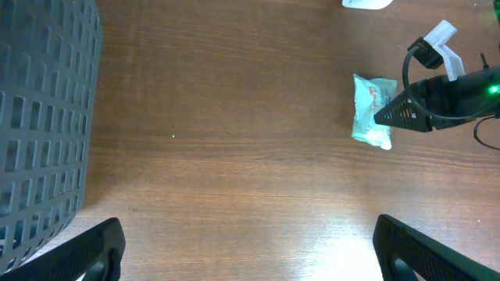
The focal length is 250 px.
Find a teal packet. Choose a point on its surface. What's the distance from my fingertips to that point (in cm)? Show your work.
Where the fingertips would meet: pixel (248, 230), depth ~ 9.5 cm
Teal packet: pixel (376, 90), depth ~ 42.5 cm
Forward = object depth - fingertip depth = 42.5 - 9.5 = 33.0 cm
Right of the fingertips ~ 21.1 cm
Down from the fingertips ~ -12.0 cm
Distance = sqrt(forward**2 + right**2 + down**2) = sqrt(33.0**2 + 21.1**2 + (-12.0)**2) = 41.0 cm
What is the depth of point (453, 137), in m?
0.484
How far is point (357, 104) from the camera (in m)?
0.428
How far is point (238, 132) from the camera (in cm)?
42.9
